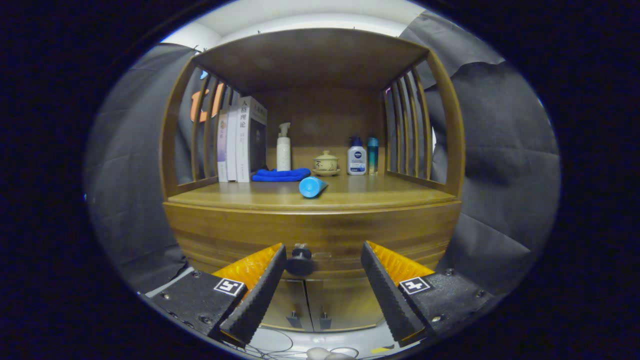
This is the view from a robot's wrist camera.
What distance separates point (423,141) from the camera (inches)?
about 12.7in
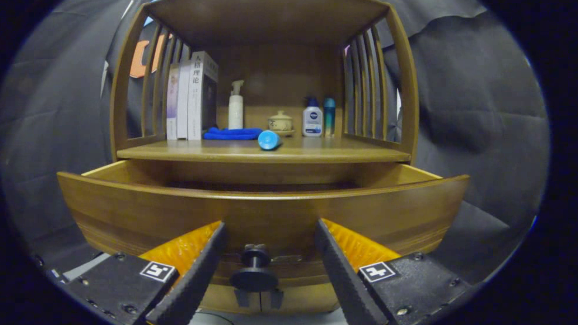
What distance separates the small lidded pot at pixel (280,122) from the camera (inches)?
about 20.2in
